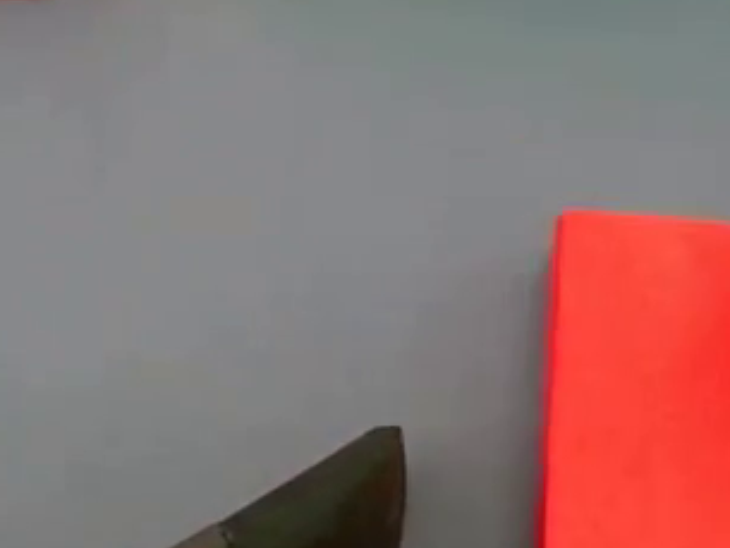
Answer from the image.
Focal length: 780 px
Camera-to-pixel (99, 202) range? Tell me briefly.

Maybe 14.6 cm.

Check: pixel (3, 10) nearer than 42 cm to camera? Write 1 for yes and 0 for no.

1

i need the depth for the red rectangular block at pixel (652, 429)
Answer in a sentence.

The depth is 9.3 cm.

Please identify which of pixel (566, 410) and pixel (221, 542) is nearest the camera. Tell me briefly.

Pixel (221, 542).

